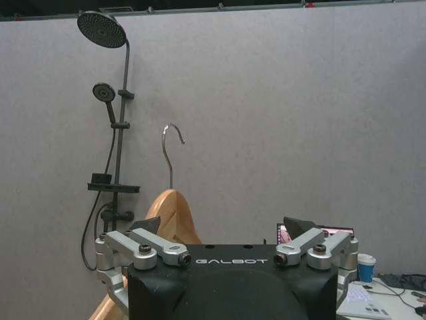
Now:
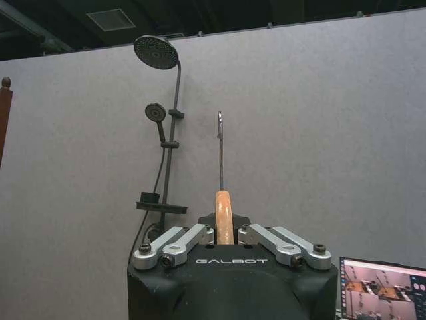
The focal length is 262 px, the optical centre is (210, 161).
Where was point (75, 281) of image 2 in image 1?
[23, 267]
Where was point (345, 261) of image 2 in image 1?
[281, 227]
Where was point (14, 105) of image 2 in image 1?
out of view
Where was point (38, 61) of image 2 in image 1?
out of view
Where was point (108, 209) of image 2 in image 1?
[57, 191]
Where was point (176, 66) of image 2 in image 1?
[124, 45]
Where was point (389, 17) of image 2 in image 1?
[321, 10]
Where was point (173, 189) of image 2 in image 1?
[125, 169]
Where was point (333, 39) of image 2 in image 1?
[274, 27]
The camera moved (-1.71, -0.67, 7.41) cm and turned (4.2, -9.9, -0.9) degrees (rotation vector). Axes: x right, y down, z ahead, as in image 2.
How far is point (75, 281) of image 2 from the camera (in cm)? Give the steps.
In image 1: (23, 267)
Lens distortion: small
Corrected for the turn = (23, 267) rotated by (-4.2, 9.9, 0.9) degrees = (78, 276)
Shift in y = 276 - 281 = -5 px, too small to triangulate
Depth ≈ 167.9 cm
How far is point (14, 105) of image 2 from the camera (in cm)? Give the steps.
In image 1: out of view, so can't triangulate
Depth ≈ 207.6 cm
